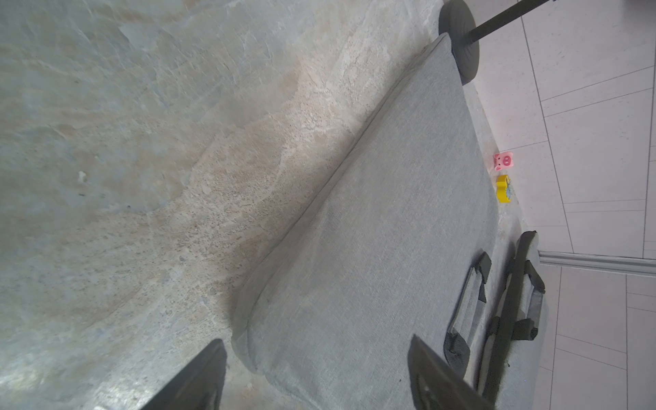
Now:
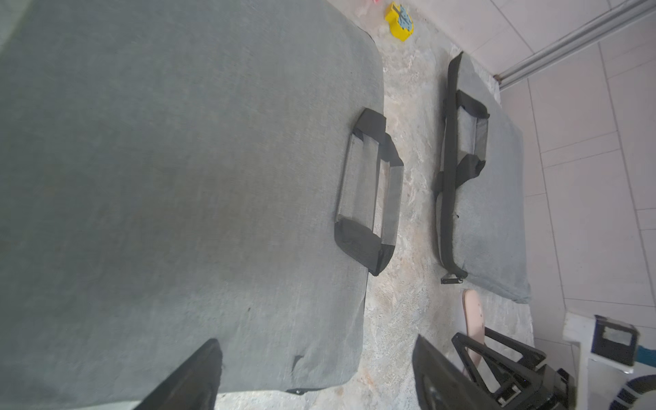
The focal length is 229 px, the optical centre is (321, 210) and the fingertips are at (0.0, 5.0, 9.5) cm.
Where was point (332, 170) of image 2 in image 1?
[459, 291]
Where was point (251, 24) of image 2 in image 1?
[457, 172]
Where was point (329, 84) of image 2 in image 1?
[474, 226]
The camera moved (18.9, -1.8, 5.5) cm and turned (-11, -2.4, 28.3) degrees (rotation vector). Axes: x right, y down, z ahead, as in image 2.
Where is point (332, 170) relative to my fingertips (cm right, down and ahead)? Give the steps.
In image 1: (459, 291)
Lens distortion: small
Without the rotation = (459, 291) rotated by (11, 2.4, -28.3) degrees = (481, 171)
Parallax in x = 481 - 332 = 149 px
Pixels from centre = 481 - 321 = 160 px
Depth = (focal length * move right - pixels from centre * move ahead) / parallax = (229 * 18.9 - 160 * 5.5) / 149 = (4328.1 - 880) / 149 = 3448.1 / 149 = 23.1 cm
Right of the camera: about 1.2 cm
Down from the camera: about -3.7 cm
From the fingertips = (right, down, depth) - fingertips = (1.2, -3.7, 23.1) - (0.0, 5.0, 9.5) = (1.2, -8.7, 13.6) cm
Between the fingers? no
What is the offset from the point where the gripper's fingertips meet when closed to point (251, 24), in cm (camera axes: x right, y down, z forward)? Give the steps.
In image 1: (457, 172)
Lens distortion: small
Without the rotation = (457, 172) rotated by (11, 2.4, -28.3) degrees = (432, 54)
Parallax in x = 432 - 251 = 181 px
Pixels from centre = 432 - 321 = 111 px
Depth = (focal length * move right - pixels from centre * move ahead) / parallax = (229 * 18.9 - 111 * 5.5) / 181 = (4328.1 - 610.5) / 181 = 3717.6 / 181 = 20.5 cm
Right of the camera: about -6.2 cm
Down from the camera: about -15.6 cm
From the fingertips = (right, down, depth) - fingertips = (-6.2, -15.6, 20.5) - (0.0, 5.0, 9.5) = (-6.2, -20.6, 11.0) cm
Between the fingers? no
